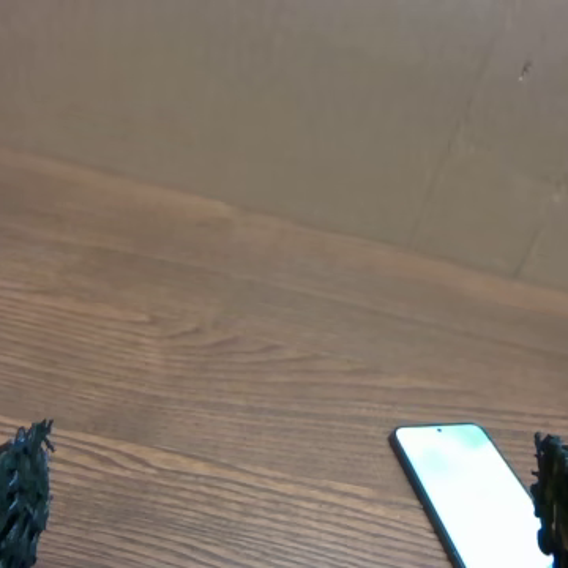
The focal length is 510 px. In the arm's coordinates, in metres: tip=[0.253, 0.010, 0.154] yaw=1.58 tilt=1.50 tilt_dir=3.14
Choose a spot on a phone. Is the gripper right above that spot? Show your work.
Phone: at (470, 489)
Spot straight below the gripper: below the picture
Offset right in the picture ≈ 0.156 m
Offset up in the picture ≈ 0.147 m
Picture right, in the arm's axes = (cos(yaw), sin(yaw)) = (cos(1.58), sin(1.58)) = (-0.009, 1.000)
Picture up, in the arm's axes = (-sin(yaw), cos(yaw)) = (-1.000, -0.009)
Move = offset right * picture right + offset up * picture up = 0.156 * (-0.009, 1.000) + 0.147 * (-1.000, -0.009) = (-0.148, 0.155) m
Target = tip + move = (0.253, 0.010) + (-0.148, 0.155) = (0.105, 0.165) m
Distance to move = sqrt((-0.148)^2 + 0.155^2) = 0.214 m
Lined up (within 0.02 m)? 0.214 >= 0.02, so no
